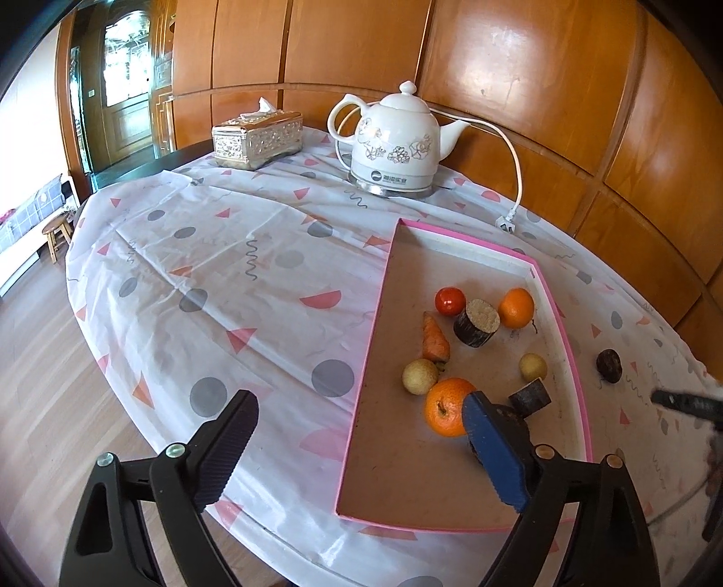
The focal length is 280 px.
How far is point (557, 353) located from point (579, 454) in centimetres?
10.4

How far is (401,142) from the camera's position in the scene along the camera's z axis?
34.7cm

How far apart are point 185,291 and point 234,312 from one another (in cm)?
6.4

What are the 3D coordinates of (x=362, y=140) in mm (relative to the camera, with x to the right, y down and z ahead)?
(5, -270, 369)

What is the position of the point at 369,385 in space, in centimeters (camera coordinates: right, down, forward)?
(0.7, 5.0, 19.2)

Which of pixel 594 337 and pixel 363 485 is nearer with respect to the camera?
pixel 363 485

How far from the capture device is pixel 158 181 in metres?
0.408

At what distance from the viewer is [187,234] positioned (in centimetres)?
29.5

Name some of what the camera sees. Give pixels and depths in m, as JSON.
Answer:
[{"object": "white kettle", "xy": [393, 149], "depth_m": 0.355}, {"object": "carrot", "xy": [435, 342], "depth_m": 0.202}, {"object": "pink-rimmed tray", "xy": [482, 369], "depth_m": 0.213}, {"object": "patterned cloth", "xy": [204, 271], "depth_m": 0.252}, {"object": "silver tissue box", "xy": [258, 139], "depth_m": 0.417}, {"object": "tomato", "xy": [450, 301], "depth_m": 0.231}]

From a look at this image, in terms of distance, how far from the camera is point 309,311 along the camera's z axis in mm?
235

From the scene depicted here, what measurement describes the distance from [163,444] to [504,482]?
8.76 inches

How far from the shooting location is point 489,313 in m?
0.221

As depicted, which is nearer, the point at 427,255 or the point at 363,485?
the point at 363,485

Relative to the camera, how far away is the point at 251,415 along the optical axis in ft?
0.328

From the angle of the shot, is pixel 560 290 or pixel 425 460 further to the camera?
pixel 560 290

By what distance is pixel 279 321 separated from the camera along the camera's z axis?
0.730 feet

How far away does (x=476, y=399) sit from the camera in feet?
0.325

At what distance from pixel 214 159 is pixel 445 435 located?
65.8 cm
